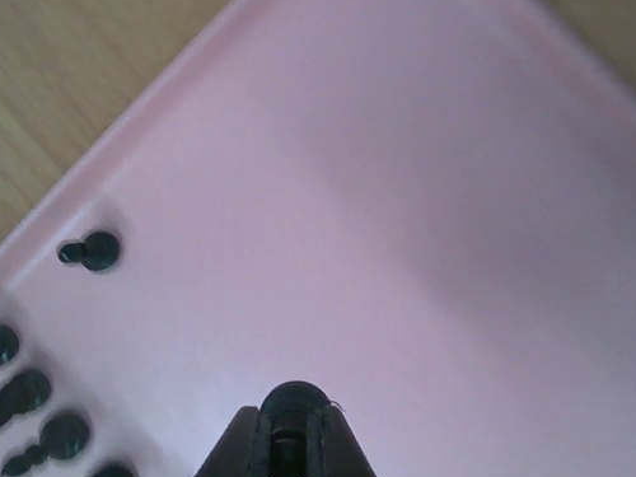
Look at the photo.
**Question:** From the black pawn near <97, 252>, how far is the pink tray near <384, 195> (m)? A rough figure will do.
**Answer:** About 0.10 meters.

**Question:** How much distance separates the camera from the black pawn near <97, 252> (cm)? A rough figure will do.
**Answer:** About 18 centimeters.

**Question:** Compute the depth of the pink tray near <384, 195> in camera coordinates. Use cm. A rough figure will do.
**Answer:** About 16 centimeters.

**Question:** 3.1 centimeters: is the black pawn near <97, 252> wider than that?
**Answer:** No.

